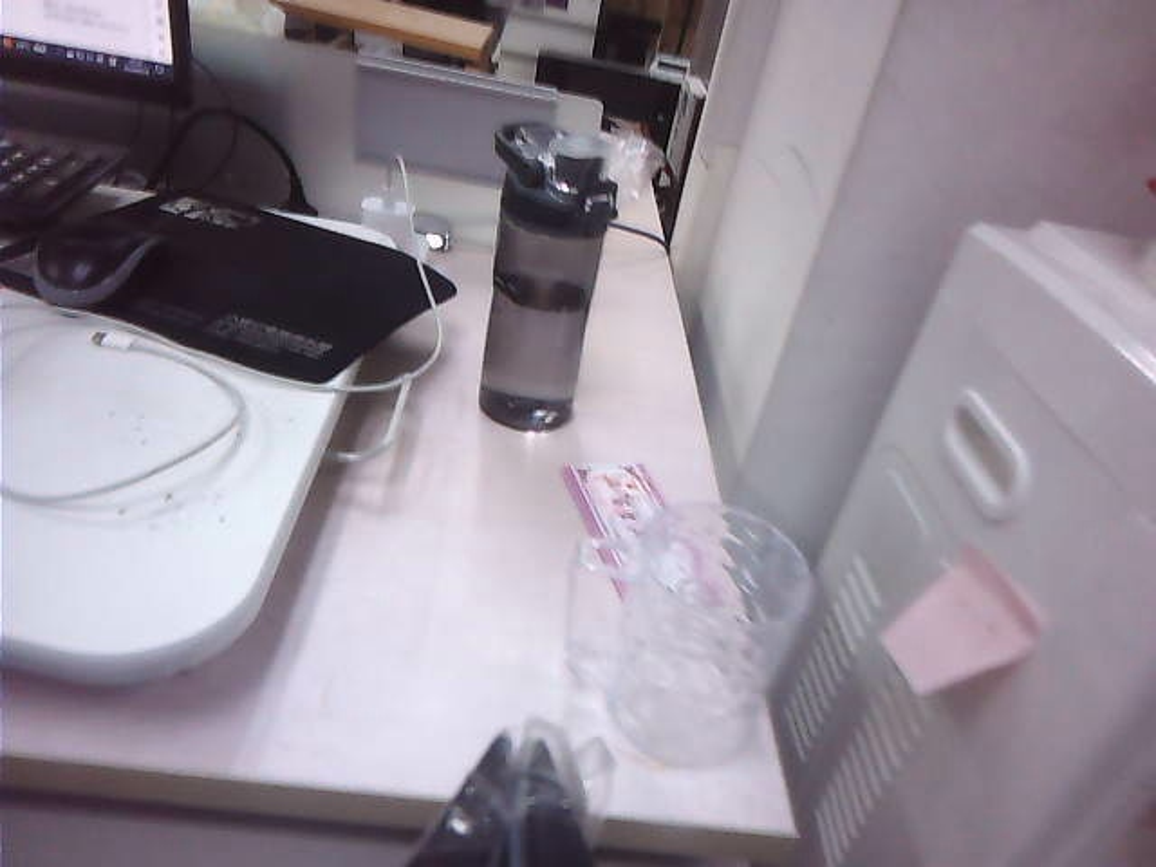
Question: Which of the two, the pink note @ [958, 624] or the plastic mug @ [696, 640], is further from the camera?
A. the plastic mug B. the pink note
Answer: B

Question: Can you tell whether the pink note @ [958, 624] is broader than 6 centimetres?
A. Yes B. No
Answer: A

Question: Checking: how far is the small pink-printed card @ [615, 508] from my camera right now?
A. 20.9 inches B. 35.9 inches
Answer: A

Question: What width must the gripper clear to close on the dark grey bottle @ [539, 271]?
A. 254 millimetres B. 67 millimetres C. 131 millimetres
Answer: B

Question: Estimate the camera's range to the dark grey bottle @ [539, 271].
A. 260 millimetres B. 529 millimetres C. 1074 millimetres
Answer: B

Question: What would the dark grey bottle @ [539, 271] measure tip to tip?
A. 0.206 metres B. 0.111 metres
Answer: A

